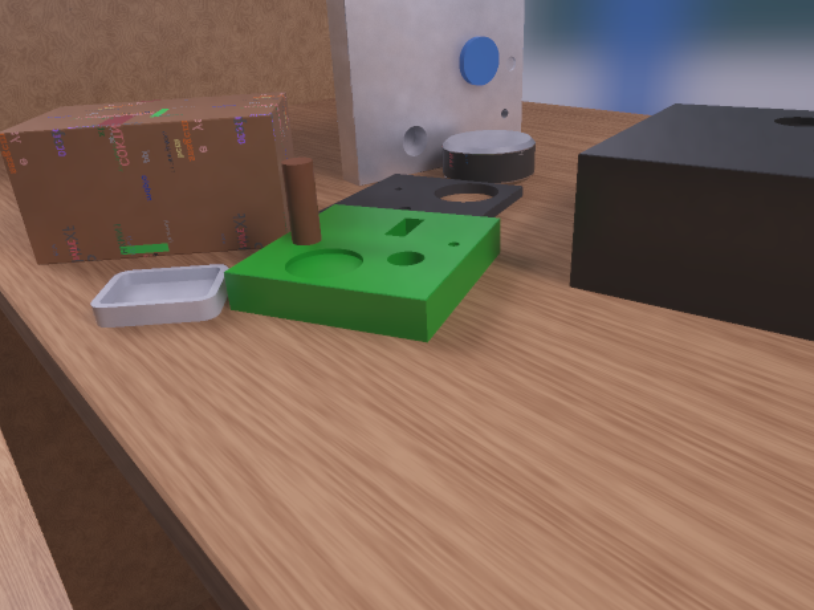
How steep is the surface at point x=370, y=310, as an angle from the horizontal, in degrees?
90
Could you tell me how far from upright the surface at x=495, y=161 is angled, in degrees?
1
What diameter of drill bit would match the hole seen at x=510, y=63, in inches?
0.5
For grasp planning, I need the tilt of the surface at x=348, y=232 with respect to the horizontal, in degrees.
0
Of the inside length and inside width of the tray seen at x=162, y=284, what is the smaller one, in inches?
1.8
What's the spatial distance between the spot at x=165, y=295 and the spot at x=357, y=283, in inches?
5.2
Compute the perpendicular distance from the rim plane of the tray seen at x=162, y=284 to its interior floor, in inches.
0.3
